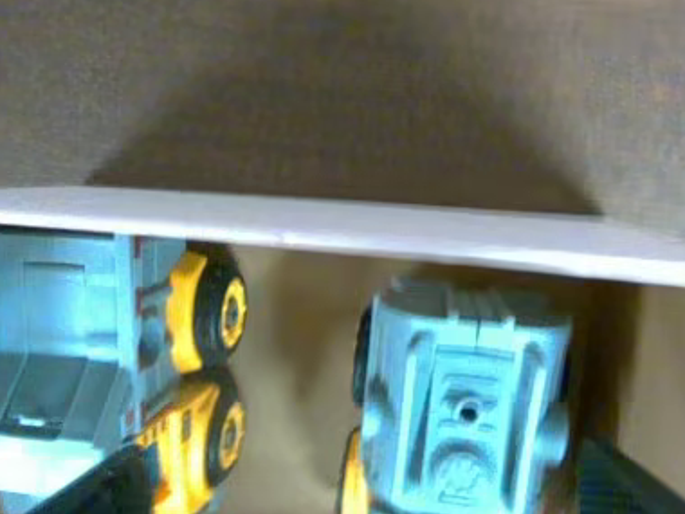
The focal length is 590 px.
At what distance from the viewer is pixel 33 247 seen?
149 millimetres

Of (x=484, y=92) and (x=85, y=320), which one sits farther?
(x=484, y=92)

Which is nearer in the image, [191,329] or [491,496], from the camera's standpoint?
[491,496]

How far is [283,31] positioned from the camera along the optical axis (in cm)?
19.6

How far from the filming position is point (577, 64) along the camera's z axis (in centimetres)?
18.4

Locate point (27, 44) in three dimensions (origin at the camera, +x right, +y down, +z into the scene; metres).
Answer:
(-0.115, -0.077, 0.213)

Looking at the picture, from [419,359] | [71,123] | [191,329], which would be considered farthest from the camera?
[71,123]

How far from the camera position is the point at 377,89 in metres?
0.194

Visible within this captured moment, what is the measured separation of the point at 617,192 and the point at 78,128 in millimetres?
189

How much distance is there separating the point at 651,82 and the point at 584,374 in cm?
9.6

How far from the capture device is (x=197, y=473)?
0.590 feet

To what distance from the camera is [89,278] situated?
149mm

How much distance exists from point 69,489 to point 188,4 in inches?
6.75

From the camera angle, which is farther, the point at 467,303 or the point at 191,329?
the point at 191,329

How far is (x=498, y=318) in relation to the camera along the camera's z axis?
0.444 feet

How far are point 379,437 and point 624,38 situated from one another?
142 millimetres

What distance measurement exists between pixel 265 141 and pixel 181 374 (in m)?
0.083

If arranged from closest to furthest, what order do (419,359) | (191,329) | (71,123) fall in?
(419,359), (191,329), (71,123)

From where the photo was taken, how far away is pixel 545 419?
13.3 centimetres

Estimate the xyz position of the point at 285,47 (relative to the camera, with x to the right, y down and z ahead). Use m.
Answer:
(-0.019, -0.070, 0.197)

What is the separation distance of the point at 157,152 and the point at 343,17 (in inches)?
3.15

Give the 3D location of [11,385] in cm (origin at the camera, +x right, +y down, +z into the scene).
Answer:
(-8.6, 3.3, 15.1)

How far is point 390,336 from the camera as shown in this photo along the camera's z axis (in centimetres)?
14.0
